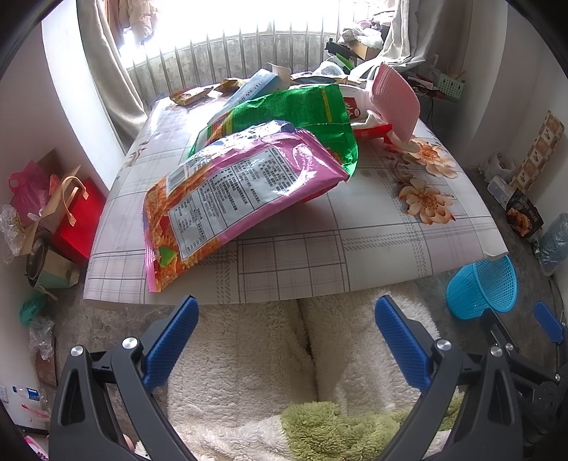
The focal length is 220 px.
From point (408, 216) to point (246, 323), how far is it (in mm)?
198

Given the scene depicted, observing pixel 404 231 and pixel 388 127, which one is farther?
pixel 388 127

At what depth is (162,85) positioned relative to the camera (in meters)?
1.345

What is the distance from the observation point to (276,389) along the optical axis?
15.6cm

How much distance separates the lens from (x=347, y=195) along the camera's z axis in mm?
228

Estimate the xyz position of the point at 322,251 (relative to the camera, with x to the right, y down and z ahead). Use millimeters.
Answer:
(34, 11, 192)

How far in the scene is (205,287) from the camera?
17.7cm

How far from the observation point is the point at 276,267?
0.186m

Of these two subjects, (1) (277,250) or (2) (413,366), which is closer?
(2) (413,366)

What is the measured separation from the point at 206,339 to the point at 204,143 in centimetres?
22.8

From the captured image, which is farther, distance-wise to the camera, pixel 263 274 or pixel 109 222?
pixel 109 222

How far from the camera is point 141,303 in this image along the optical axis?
0.540ft

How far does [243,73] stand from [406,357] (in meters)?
2.124

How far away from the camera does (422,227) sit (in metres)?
0.203

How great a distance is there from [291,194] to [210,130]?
0.175 metres

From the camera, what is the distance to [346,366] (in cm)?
16.1

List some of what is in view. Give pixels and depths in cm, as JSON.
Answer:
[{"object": "worktop", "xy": [320, 255], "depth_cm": 19.1}, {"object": "pink bag", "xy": [234, 199], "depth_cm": 16.4}]

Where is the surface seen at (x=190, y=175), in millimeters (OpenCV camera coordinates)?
(-89, -62, 189)
